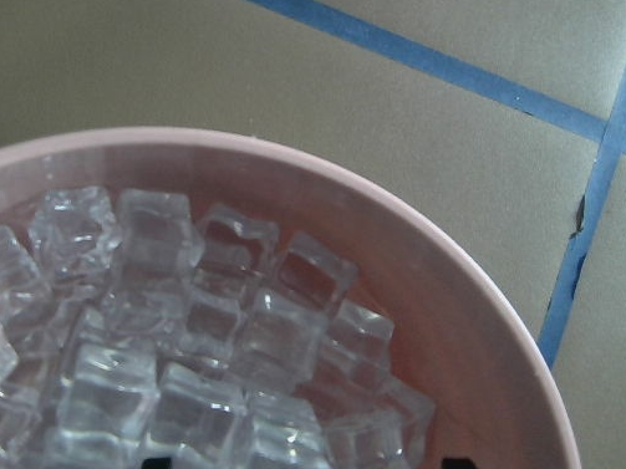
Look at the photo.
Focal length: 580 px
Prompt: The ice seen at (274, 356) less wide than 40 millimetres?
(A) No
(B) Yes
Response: (B) Yes

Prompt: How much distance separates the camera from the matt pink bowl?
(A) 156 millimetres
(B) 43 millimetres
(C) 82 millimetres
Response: (A) 156 millimetres

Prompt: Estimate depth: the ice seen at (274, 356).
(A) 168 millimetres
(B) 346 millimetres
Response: (A) 168 millimetres

